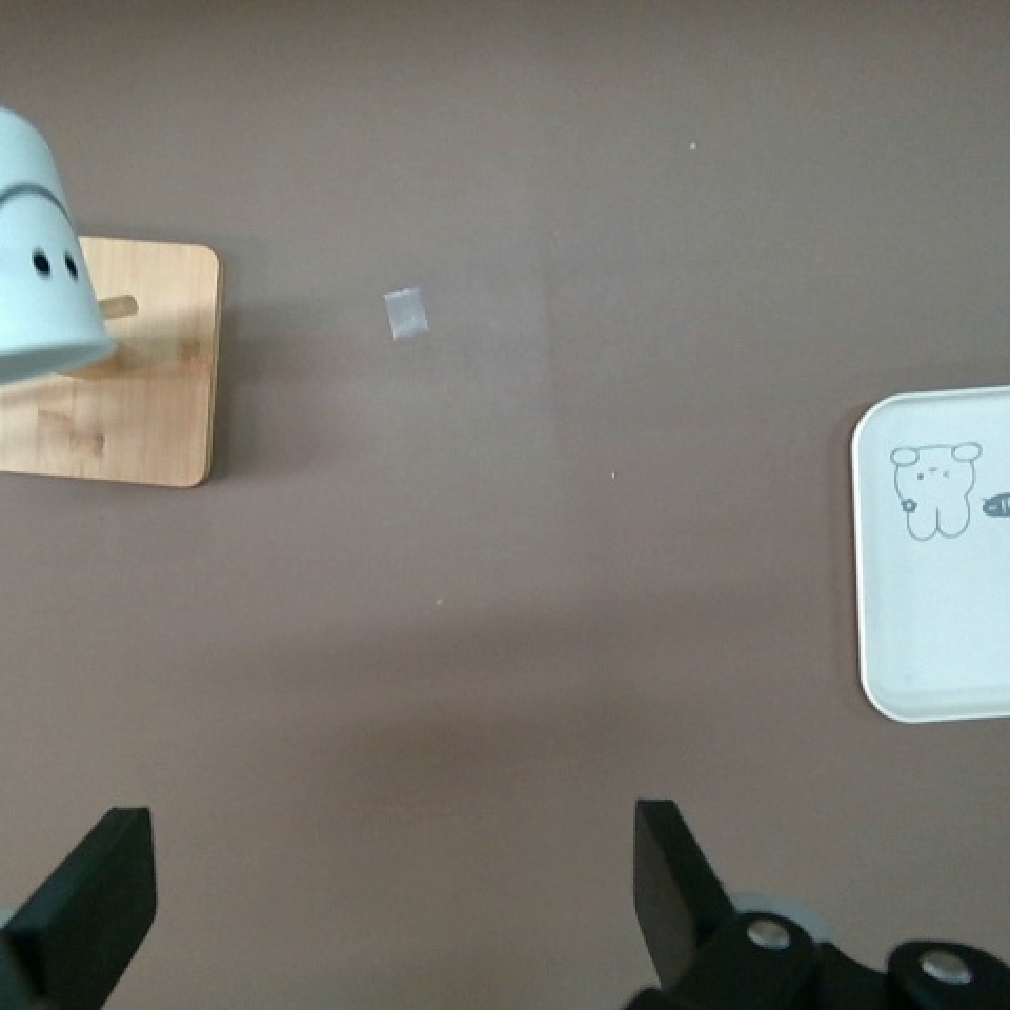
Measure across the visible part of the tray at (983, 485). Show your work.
Real size ~ 21.9 cm
Opposite edges: (983, 390), (995, 716)
Apparent size = sqrt((995 - 983)**2 + (716 - 390)**2) = 326 px
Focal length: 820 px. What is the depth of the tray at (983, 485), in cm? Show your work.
Distance from the camera = focal length * real size / apparent size = 820 * 21.9 / 326 = 55.1 cm
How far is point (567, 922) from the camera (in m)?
0.57
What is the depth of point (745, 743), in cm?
55.5
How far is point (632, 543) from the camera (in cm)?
54.8
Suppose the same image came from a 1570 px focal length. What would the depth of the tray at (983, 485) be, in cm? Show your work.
Distance from the camera = focal length * real size / apparent size = 1570 * 21.9 / 326 = 105.5 cm
